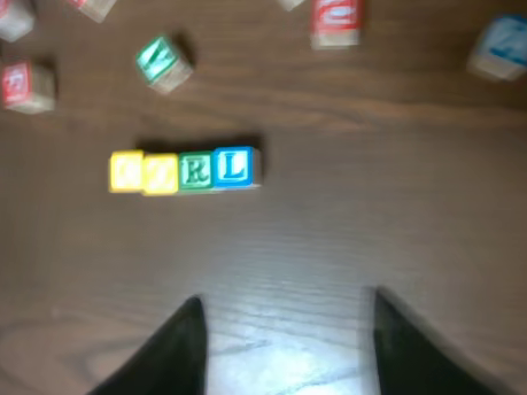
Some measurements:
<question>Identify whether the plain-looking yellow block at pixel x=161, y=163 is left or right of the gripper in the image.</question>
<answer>left</answer>
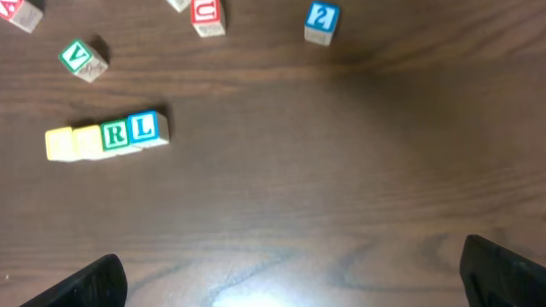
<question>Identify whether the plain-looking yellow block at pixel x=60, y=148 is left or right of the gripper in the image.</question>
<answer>left</answer>
